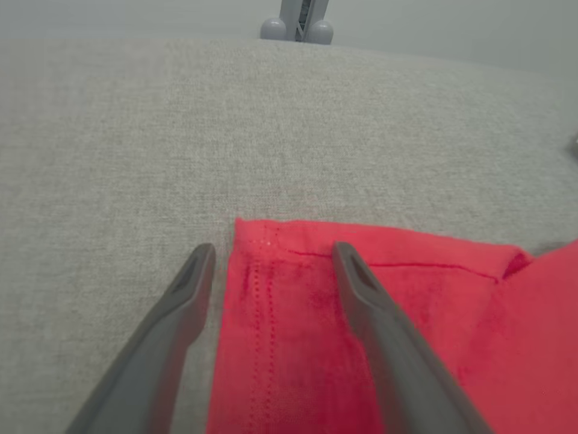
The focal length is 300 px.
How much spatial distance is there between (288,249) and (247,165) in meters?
0.05

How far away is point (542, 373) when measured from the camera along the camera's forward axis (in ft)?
0.35

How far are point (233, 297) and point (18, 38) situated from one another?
202 mm

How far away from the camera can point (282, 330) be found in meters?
0.10

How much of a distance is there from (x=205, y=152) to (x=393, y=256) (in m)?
0.09

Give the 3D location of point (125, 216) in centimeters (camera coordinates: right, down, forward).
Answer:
(-6.4, 0.0, 11.3)

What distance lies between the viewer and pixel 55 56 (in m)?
0.16

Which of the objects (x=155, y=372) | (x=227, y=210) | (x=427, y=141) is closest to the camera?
(x=155, y=372)

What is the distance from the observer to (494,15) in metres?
0.48

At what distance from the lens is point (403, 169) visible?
0.16 m

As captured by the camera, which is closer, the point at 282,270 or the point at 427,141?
the point at 282,270

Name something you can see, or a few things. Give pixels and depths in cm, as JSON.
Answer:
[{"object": "grey post", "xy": [297, 24], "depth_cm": 46.9}]

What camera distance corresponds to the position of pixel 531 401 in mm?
100

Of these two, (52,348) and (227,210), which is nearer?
(52,348)

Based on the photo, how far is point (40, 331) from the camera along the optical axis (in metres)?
0.09

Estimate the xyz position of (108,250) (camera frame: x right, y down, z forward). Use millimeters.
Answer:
(-66, 12, 105)

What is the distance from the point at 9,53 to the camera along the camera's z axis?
0.15 metres

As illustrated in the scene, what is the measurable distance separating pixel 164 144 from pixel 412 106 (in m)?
0.15
